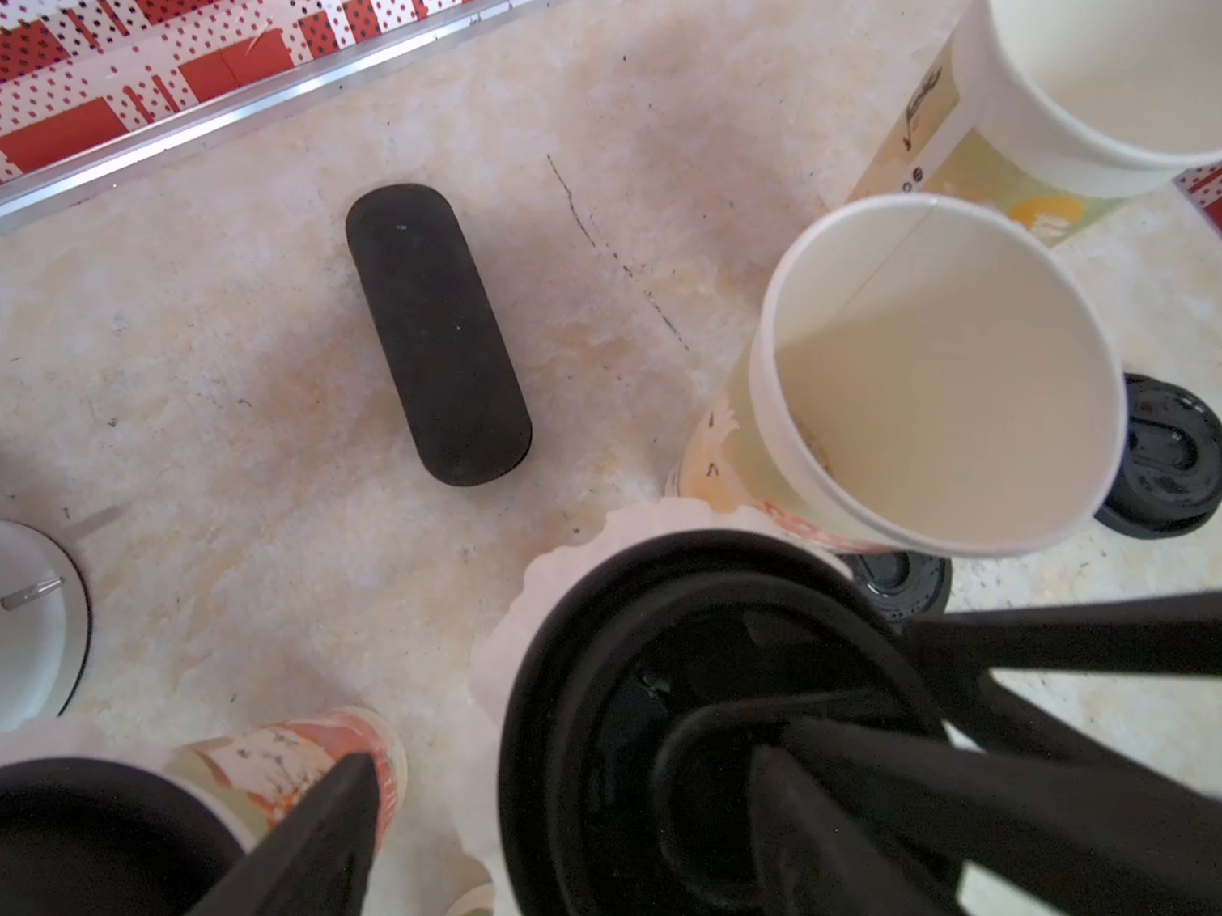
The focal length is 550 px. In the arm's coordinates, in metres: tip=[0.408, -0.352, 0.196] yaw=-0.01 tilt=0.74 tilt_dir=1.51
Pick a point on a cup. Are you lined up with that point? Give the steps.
Cup: pixel (1033, 125)
Where the gripper would land, going straight down: (559, 781)
Gap right in the image ≈ 0.138 m
Gap up in the image ≈ 0.154 m
Image right, in the arm's axes = (cos(yaw), sin(yaw)) = (cos(-0.01), sin(-0.01)) = (1.000, -0.010)
Image up, in the arm's axes = (-sin(yaw), cos(yaw)) = (0.010, 1.000)
Move = gap right × image right + gap up × image up = 0.138 × (1.000, -0.010) + 0.154 × (0.010, 1.000) = (0.140, 0.153) m
New position = tip + move = (0.408, -0.352) + (0.140, 0.153) = (0.548, -0.199) m
Length of the move = √(0.140² + 0.153²) = 0.207 m
Lined up (within 0.02 m)? 0.207 ≥ 0.02, so no
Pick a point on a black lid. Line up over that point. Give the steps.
Black lid: pixel (1179, 460)
Where the gripper would land, going straight down: (559, 781)
Gap right in the image ≈ 0.345 m
Gap up in the image ≈ 0.105 m
Image right, in the arm's axes = (cos(yaw), sin(yaw)) = (cos(-0.01), sin(-0.01)) = (1.000, -0.010)
Image up, in the arm's axes = (-sin(yaw), cos(yaw)) = (0.010, 1.000)
Move = gap right × image right + gap up × image up = 0.345 × (1.000, -0.010) + 0.105 × (0.010, 1.000) = (0.346, 0.102) m
New position = tip + move = (0.408, -0.352) + (0.346, 0.102) = (0.754, -0.250) m
Length of the move = √(0.346² + 0.102²) = 0.361 m
Already lined up (within 0.02 m)? 0.361 ≥ 0.02, so no
